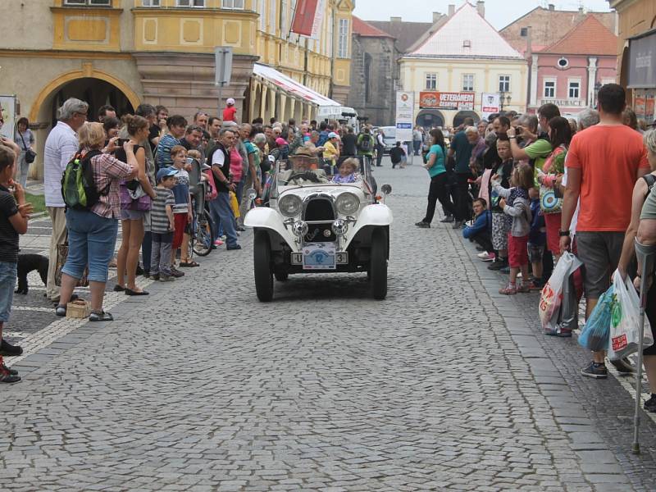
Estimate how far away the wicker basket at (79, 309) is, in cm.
1093.0
